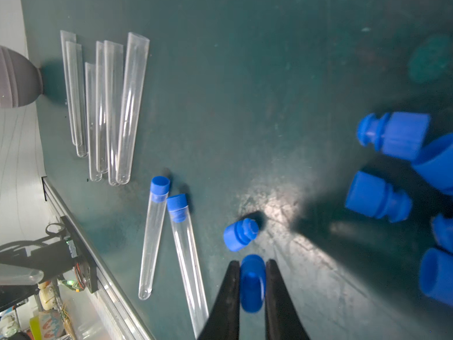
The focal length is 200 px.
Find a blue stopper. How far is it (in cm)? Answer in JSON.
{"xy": [253, 269], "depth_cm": 8.3}
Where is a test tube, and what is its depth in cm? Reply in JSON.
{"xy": [160, 182], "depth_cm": 17.8}
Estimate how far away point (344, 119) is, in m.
0.09
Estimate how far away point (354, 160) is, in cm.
9.3
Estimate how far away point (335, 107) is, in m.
0.10
